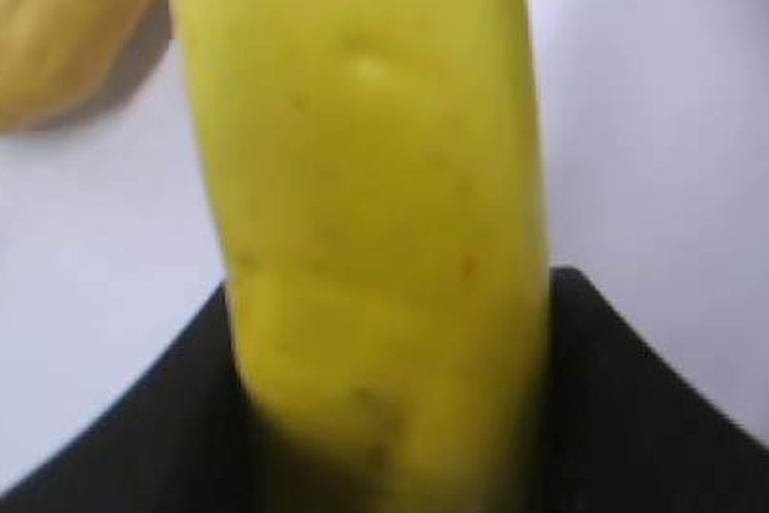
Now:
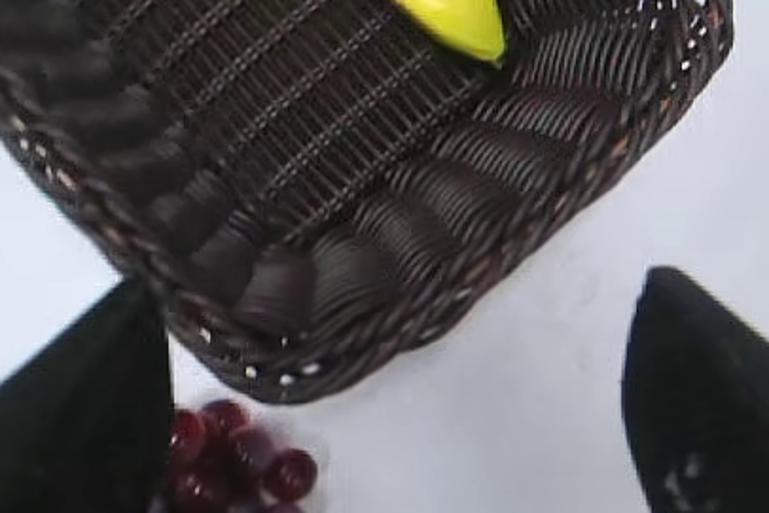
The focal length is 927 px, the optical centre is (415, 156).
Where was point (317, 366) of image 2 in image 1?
out of view
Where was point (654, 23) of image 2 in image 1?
out of view
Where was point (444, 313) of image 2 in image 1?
out of view
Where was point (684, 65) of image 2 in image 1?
out of view
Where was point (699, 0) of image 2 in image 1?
out of view
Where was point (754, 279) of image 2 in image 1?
out of view
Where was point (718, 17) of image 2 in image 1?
out of view
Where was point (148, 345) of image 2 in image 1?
on the gripper
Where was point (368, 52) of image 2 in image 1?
out of view
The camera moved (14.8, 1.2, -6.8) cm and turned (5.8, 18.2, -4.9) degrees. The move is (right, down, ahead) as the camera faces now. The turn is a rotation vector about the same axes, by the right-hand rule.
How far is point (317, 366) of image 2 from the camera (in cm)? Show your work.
Same point in image 1: out of view, so can't triangulate
Depth ~ 25.1 cm
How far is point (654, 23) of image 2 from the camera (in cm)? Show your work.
Same point in image 1: out of view, so can't triangulate
Depth ~ 27.1 cm
